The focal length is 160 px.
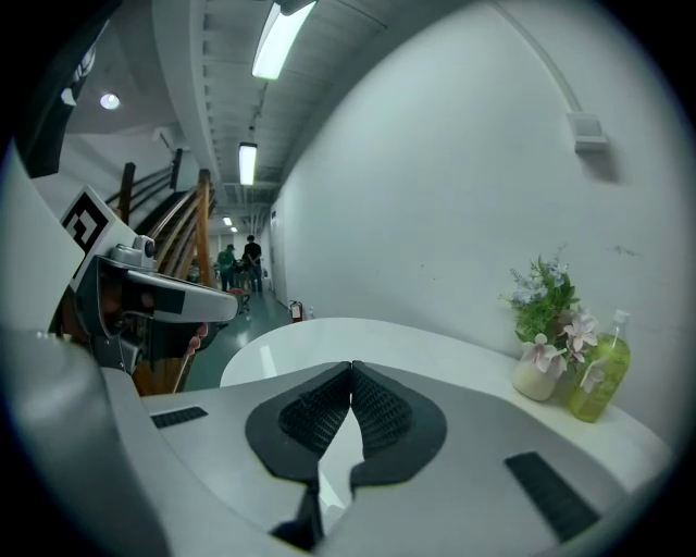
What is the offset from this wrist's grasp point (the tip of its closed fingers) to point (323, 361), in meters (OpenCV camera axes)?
(-0.069, 0.153, 0.296)

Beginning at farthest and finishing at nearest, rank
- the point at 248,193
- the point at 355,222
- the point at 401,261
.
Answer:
the point at 248,193
the point at 355,222
the point at 401,261

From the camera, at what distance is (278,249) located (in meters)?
3.017

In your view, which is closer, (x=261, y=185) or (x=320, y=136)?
(x=320, y=136)

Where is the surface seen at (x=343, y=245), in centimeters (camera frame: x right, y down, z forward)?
(-6.2, -24.1, 104.8)

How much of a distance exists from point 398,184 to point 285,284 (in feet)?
8.627

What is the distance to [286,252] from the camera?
2.542 m

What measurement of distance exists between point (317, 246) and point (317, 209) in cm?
33.1

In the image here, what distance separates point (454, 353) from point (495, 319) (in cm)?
15.6

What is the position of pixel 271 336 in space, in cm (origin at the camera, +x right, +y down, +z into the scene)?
(-27.8, 18.5, 51.5)

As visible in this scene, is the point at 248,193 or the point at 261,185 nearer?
the point at 261,185

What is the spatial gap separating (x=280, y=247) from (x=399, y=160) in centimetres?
284.0

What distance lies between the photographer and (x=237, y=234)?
4002 mm

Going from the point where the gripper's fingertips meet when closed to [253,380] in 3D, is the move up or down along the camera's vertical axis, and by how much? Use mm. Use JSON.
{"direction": "down", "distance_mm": 172}

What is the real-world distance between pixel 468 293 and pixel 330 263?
3.166ft

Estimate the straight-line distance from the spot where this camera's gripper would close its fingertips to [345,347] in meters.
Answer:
0.392

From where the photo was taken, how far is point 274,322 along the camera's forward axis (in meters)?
2.491

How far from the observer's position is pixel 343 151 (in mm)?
940

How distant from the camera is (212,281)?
2237 millimetres

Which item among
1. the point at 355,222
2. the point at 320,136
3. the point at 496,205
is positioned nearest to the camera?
the point at 496,205

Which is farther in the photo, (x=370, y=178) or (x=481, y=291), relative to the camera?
(x=370, y=178)

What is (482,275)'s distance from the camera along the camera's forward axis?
407 mm

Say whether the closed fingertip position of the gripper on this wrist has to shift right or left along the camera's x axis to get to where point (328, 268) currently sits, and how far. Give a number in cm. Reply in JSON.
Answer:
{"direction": "left", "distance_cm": 17.7}

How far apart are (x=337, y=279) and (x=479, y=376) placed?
3.217ft

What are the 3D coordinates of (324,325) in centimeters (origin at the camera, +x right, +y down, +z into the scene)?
(-10.7, 16.6, 61.4)

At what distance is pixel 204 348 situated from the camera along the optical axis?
5.154 ft

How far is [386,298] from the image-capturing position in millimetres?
765
